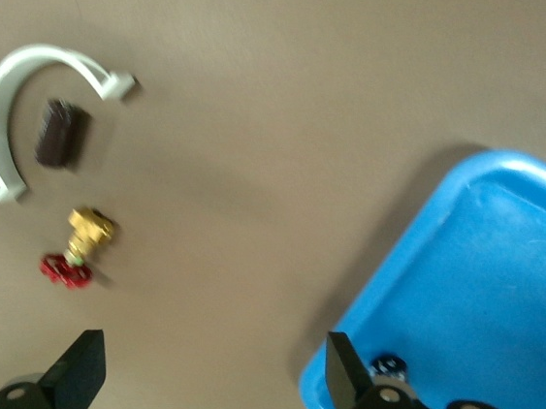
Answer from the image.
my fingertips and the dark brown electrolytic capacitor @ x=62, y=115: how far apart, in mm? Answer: Around 277 mm.
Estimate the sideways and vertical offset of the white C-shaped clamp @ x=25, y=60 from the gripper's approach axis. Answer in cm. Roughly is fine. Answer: 19 cm left, 18 cm up.
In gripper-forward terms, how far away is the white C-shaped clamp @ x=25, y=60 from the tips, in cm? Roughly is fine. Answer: Around 20 cm.
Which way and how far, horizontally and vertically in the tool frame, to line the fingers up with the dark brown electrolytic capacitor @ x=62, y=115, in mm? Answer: 151 mm left, 132 mm up.
